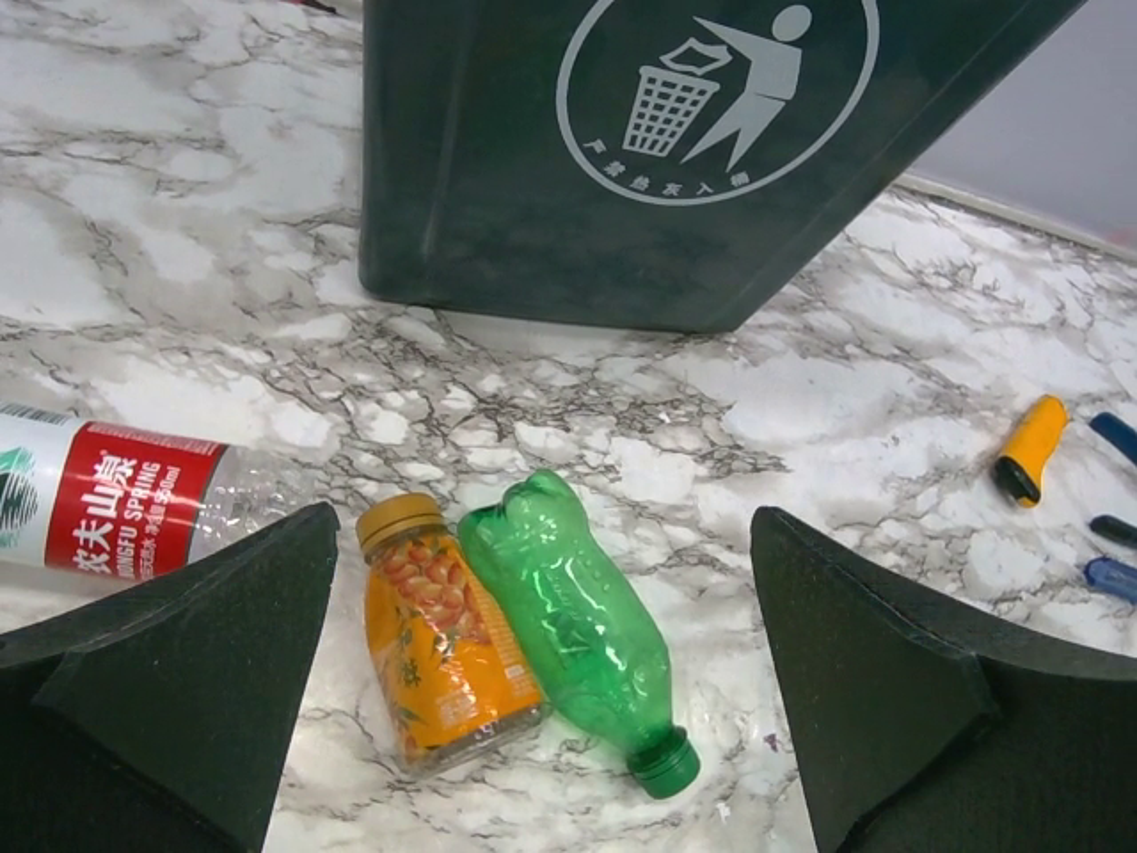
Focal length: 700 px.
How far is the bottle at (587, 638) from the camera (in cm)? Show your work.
Actual size ≈ 15.8 cm
Edges: (503, 498), (680, 792)
Apparent size = √((680 − 503)² + (792 − 498)²) = 343 px
Distance = focal length × actual size ÷ apparent size = 700 × 15.8 ÷ 343 = 32.2 cm
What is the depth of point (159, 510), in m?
0.268
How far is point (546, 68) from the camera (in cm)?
26.8
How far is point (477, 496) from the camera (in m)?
0.379
